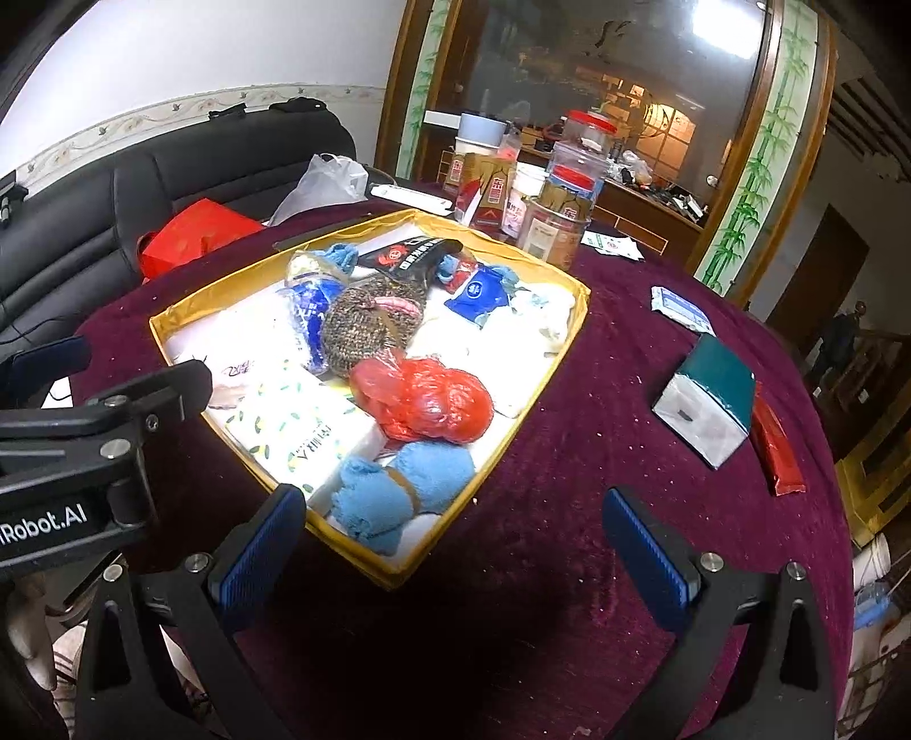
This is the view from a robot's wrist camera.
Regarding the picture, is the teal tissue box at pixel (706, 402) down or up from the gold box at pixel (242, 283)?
down
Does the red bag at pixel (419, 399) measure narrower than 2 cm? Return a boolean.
false
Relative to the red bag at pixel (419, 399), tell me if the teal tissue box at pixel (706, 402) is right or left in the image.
right
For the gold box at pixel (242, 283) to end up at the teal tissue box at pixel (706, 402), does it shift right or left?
right
